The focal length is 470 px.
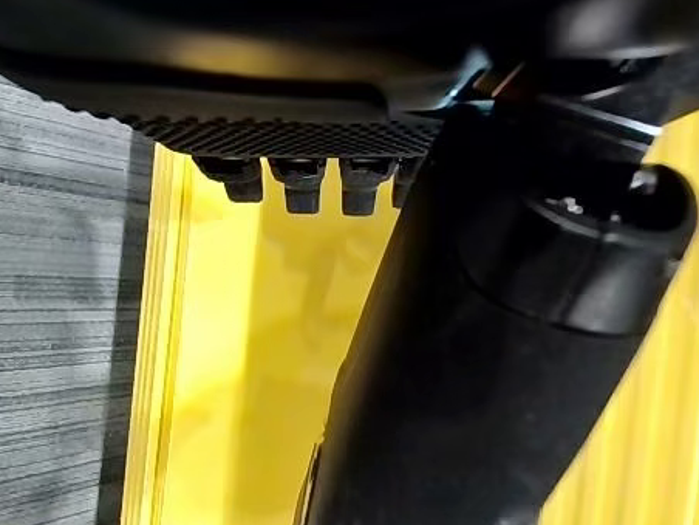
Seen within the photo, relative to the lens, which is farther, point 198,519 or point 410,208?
point 198,519

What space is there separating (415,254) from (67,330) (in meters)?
0.596

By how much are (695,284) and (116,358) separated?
1.979 feet

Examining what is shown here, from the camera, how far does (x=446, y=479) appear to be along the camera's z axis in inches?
2.80

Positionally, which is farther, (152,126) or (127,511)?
(127,511)

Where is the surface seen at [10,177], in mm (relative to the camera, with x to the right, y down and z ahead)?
(-360, -90, 489)

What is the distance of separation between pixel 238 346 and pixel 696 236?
40.9 centimetres

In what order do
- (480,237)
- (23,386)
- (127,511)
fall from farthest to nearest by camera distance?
(23,386)
(127,511)
(480,237)

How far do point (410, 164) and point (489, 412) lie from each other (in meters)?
0.079

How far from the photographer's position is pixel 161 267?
43.0 centimetres

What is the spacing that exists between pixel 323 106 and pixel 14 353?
0.591 metres

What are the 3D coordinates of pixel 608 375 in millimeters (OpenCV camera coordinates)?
(34, 15, 64)

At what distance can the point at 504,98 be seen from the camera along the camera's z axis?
6.2 centimetres

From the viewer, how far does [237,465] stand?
505 mm

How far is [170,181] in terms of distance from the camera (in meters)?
0.422

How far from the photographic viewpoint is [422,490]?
0.073m

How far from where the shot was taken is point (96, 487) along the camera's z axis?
0.595 metres

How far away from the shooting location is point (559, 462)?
0.069 meters

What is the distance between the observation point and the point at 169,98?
0.062 meters

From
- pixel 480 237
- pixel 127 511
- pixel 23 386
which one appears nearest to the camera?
pixel 480 237

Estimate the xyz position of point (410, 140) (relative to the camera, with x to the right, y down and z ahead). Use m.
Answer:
(0.011, -0.023, 0.085)

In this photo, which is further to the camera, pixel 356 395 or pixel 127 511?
pixel 127 511

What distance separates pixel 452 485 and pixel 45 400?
60.7 centimetres
